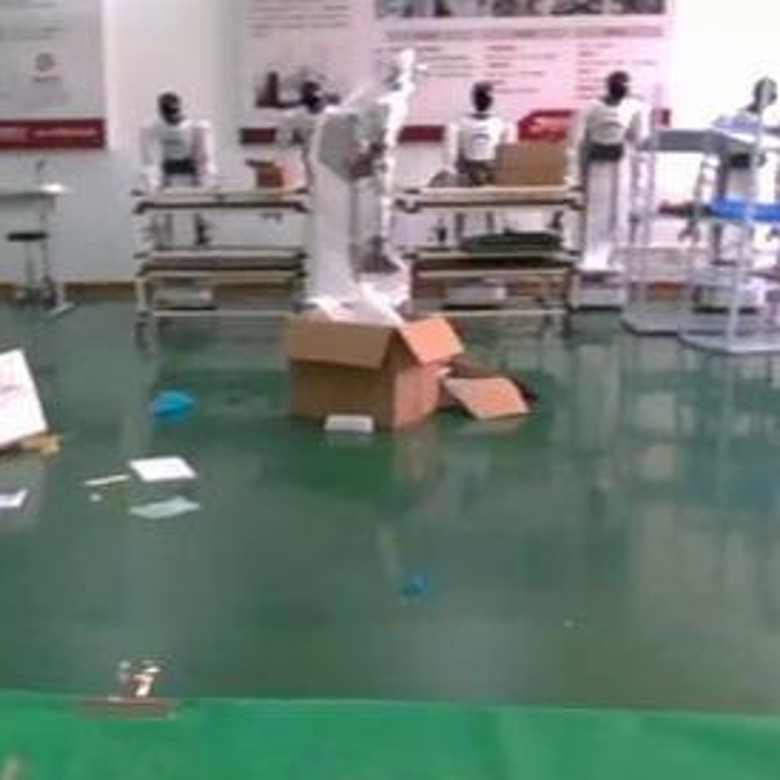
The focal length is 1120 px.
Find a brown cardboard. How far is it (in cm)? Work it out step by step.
Position in the image: (377, 371)
Endpoints: (290, 370), (438, 373)
Span in the image = √((438 − 290)² + (373 − 370)²) = 148 px
Real span ≈ 59.1 cm
Depth = focal length × real span / span in the image = 1120 × 59.1 / 148 = 447.2 cm
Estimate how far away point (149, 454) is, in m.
4.27
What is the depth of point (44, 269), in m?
7.00
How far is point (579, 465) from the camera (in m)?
4.21
